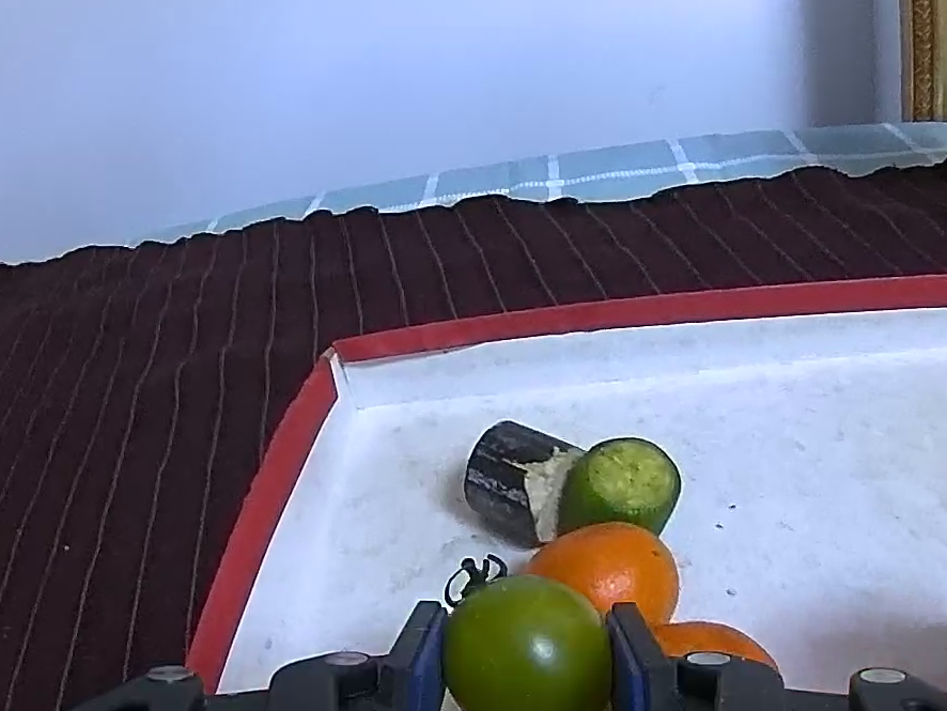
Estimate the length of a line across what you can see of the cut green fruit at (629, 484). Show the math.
Real span ≈ 3.5 cm
Endpoints: (565, 484), (680, 485)
Span in the image = √((680 - 565)² + (485 - 484)²) = 115 px
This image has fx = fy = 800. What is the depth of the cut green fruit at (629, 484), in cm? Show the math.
Depth = focal length · real span / span in the image = 800 · 3.5 / 115 = 24.3 cm
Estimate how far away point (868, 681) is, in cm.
9.1
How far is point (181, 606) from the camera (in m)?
0.264
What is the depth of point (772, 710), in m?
0.087
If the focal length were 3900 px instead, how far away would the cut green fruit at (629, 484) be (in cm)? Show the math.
Depth = focal length · real span / span in the image = 3900 · 3.5 / 115 = 118.7 cm
